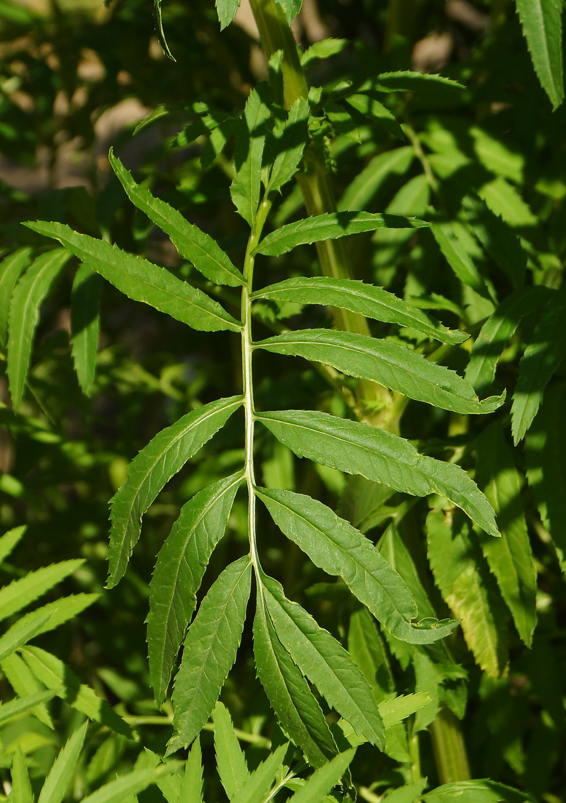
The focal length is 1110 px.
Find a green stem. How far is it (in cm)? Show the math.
Location: (248, 381)
Opposite edges: (258, 590), (264, 198)
Size in pixels = sqrt((264 - 258)^2 + (590 - 198)^2) = 392 px
True size: about 10.1 cm
Depth = focal length * true size / size in pixels = 1110 * 10.1 / 392 = 28.6 cm
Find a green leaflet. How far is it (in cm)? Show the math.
Location: (385, 367)
Opposite edges: (257, 343), (500, 404)
Size in pixels = sqrt((500 - 257)^2 + (404 - 343)^2) = 251 px
True size: about 6.0 cm
Depth = focal length * true size / size in pixels = 1110 * 6.0 / 251 = 26.5 cm
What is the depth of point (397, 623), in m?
0.26
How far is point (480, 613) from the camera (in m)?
0.33
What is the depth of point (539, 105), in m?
0.39
